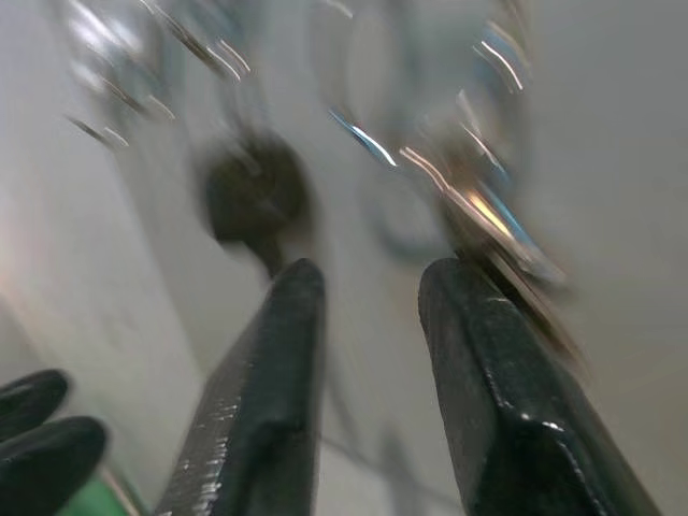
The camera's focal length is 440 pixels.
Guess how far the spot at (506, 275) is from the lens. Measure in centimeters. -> I'd say 8.3 cm.
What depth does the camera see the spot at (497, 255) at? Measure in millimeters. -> It's roughly 87 mm from the lens.
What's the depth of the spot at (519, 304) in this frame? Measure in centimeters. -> Close to 8.0 cm.
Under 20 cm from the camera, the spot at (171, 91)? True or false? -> True
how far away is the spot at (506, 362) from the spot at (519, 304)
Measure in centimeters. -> Around 1.9 cm.
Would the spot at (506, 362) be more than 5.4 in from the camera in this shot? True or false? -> False
